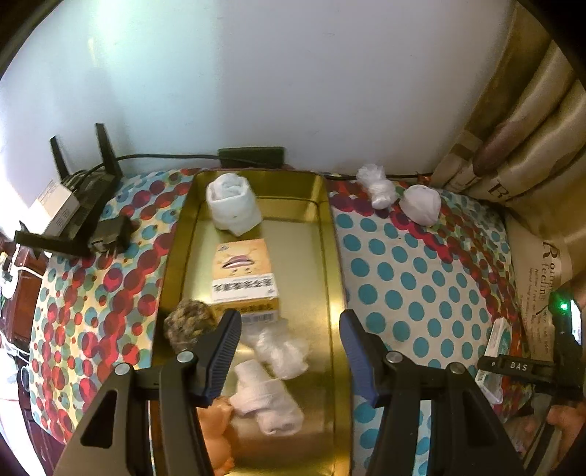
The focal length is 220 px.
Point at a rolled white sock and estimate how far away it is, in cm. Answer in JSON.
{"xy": [233, 207], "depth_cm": 21.1}
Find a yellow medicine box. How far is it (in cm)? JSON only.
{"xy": [245, 280], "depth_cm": 16.8}
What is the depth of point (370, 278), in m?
0.25
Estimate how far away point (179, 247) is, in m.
0.20
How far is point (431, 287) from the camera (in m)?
0.24
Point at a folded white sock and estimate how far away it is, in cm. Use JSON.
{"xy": [269, 401], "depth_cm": 14.0}
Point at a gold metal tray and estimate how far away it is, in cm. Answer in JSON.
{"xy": [332, 256], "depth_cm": 21.3}
